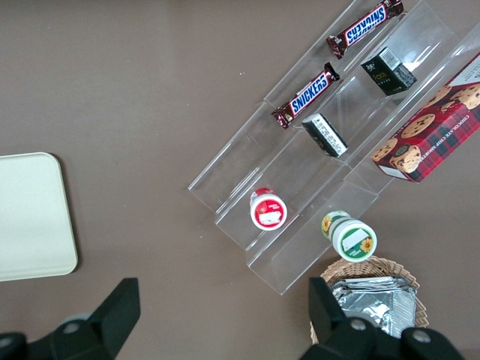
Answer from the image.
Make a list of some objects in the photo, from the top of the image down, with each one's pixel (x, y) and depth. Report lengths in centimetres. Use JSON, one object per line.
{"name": "small black box", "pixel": [385, 68], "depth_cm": 43.0}
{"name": "chocolate candy bar", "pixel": [288, 112], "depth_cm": 50.7}
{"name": "chocolate candy bar", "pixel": [321, 130], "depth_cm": 41.7}
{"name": "clear acrylic shelf", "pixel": [312, 184], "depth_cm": 60.9}
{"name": "white jar red lid", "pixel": [268, 212], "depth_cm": 39.2}
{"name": "white jar green label", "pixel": [358, 243], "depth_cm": 36.6}
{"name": "round wicker basket", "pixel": [375, 266], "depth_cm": 62.3}

